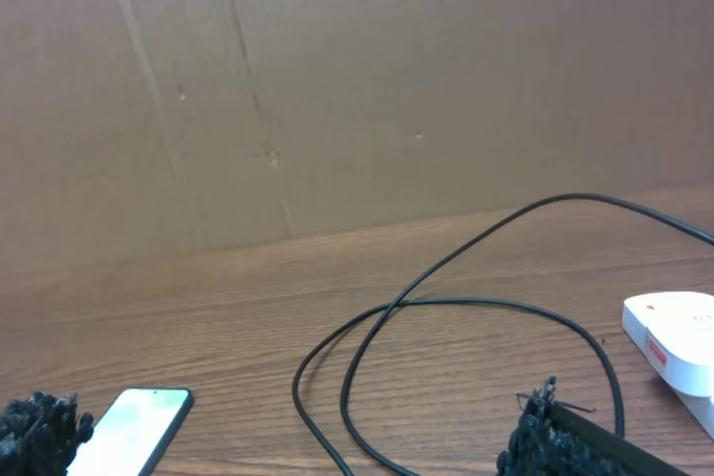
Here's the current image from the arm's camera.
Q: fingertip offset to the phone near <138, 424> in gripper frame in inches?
Left 5.2 in / down 8.3 in / forward 8.1 in.
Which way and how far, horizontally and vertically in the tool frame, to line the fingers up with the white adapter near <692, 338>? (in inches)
Right 9.1 in / down 3.4 in.
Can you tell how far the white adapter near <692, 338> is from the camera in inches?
10.5 in.
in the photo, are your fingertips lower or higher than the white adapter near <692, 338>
Lower.
